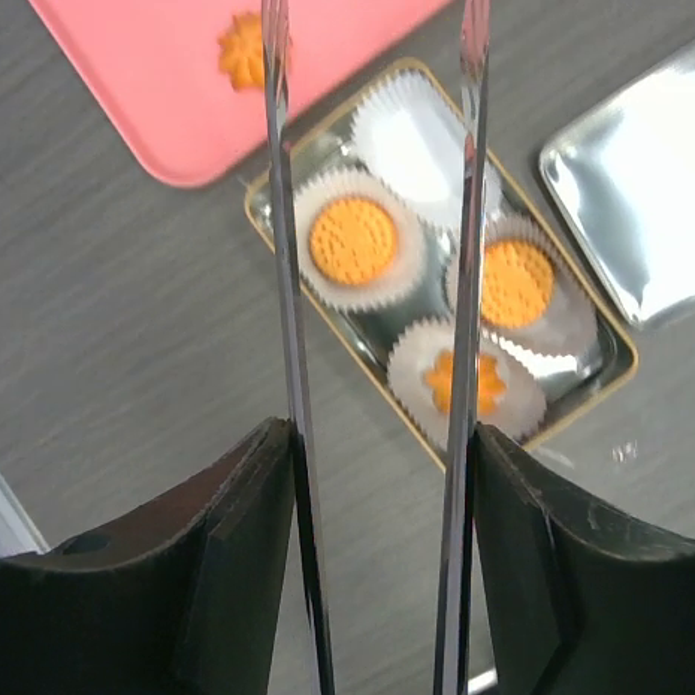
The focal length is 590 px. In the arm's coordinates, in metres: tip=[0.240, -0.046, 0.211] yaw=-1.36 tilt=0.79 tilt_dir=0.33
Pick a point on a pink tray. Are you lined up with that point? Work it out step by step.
Pink tray: pixel (142, 53)
Spot straight below the gripper: (423, 361)
Offset right in the picture ≈ -0.165 m
Offset up in the picture ≈ 0.177 m
Picture right, in the arm's axes = (cos(yaw), sin(yaw)) = (cos(-1.36), sin(-1.36)) = (0.209, -0.978)
Picture up, in the arm's axes = (-sin(yaw), cos(yaw)) = (0.978, 0.209)
Move = offset right · picture right + offset up · picture up = -0.165 · (0.209, -0.978) + 0.177 · (0.978, 0.209) = (0.139, 0.198) m
New position = tip + move = (0.240, -0.046) + (0.139, 0.198) = (0.379, 0.152) m
Distance to move = √(0.139² + 0.198²) = 0.242 m
Lined up (within 0.02 m)? 0.242 ≥ 0.02, so no
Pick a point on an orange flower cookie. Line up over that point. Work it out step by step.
Orange flower cookie: pixel (438, 377)
Spot straight below the gripper: (423, 361)
Offset right in the picture ≈ 0.008 m
Offset up in the picture ≈ -0.009 m
Picture right, in the arm's axes = (cos(yaw), sin(yaw)) = (cos(-1.36), sin(-1.36)) = (0.209, -0.978)
Picture up, in the arm's axes = (-sin(yaw), cos(yaw)) = (0.978, 0.209)
Move = offset right · picture right + offset up · picture up = 0.008 · (0.209, -0.978) + (-0.009) · (0.978, 0.209) = (-0.007, -0.010) m
New position = tip + move = (0.240, -0.046) + (-0.007, -0.010) = (0.233, -0.056) m
Distance to move = √((-0.007)² + (-0.010)²) = 0.012 m
Lined up already (within 0.02 m)? 0.012 < 0.02, so yes
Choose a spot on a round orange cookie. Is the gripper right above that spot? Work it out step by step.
Round orange cookie: pixel (354, 242)
Spot straight below the gripper: (423, 361)
Offset right in the picture ≈ -0.039 m
Offset up in the picture ≈ 0.067 m
Picture right, in the arm's axes = (cos(yaw), sin(yaw)) = (cos(-1.36), sin(-1.36)) = (0.209, -0.978)
Picture up, in the arm's axes = (-sin(yaw), cos(yaw)) = (0.978, 0.209)
Move = offset right · picture right + offset up · picture up = -0.039 · (0.209, -0.978) + 0.067 · (0.978, 0.209) = (0.057, 0.052) m
New position = tip + move = (0.240, -0.046) + (0.057, 0.052) = (0.297, 0.006) m
Distance to move = √(0.057² + 0.052²) = 0.077 m
Lined up (within 0.02 m)? 0.077 ≥ 0.02, so no
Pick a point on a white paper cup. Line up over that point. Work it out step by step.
White paper cup: pixel (395, 284)
Spot straight below the gripper: (423, 361)
Offset right in the picture ≈ -0.016 m
Offset up in the picture ≈ 0.043 m
Picture right, in the arm's axes = (cos(yaw), sin(yaw)) = (cos(-1.36), sin(-1.36)) = (0.209, -0.978)
Picture up, in the arm's axes = (-sin(yaw), cos(yaw)) = (0.978, 0.209)
Move = offset right · picture right + offset up · picture up = -0.016 · (0.209, -0.978) + 0.043 · (0.978, 0.209) = (0.039, 0.025) m
New position = tip + move = (0.240, -0.046) + (0.039, 0.025) = (0.279, -0.021) m
Distance to move = √(0.039² + 0.025²) = 0.046 m
Lined up already (within 0.02 m)? 0.046 ≥ 0.02, so no
